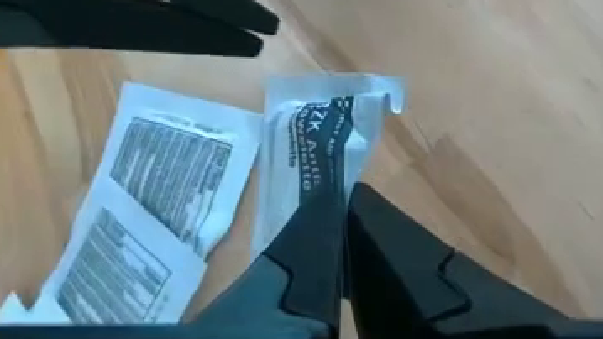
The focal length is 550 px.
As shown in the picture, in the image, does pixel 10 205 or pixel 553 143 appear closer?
pixel 553 143

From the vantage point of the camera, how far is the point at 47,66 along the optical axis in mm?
203

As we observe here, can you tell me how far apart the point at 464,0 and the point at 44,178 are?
0.148 meters

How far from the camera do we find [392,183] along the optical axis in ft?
0.426

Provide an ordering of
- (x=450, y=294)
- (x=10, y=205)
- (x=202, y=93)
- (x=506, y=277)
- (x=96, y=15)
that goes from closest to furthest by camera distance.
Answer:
(x=450, y=294), (x=96, y=15), (x=506, y=277), (x=202, y=93), (x=10, y=205)

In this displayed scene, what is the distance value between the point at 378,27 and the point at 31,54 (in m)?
0.143

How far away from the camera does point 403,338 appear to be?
0.237ft

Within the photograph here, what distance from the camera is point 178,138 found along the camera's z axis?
0.162 metres

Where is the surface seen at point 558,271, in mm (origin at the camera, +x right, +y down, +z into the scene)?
(51, 20, 110)

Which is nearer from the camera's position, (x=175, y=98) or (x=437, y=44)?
(x=437, y=44)

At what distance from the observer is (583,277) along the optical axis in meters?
0.108

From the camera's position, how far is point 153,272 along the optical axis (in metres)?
0.154

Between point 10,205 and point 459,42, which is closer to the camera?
point 459,42

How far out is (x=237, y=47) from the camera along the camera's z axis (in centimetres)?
10.2

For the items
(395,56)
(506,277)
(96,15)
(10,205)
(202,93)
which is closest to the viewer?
(96,15)

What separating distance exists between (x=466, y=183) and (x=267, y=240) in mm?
50

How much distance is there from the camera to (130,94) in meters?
0.176

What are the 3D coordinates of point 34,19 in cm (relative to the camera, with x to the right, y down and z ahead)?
(-4.4, -2.5, 8.9)

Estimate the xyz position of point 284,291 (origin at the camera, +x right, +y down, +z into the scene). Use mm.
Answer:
(-2, 14, 66)

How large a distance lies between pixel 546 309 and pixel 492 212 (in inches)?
2.23

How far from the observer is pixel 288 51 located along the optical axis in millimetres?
151

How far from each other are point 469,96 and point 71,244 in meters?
0.127

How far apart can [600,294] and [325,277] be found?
6.6 cm
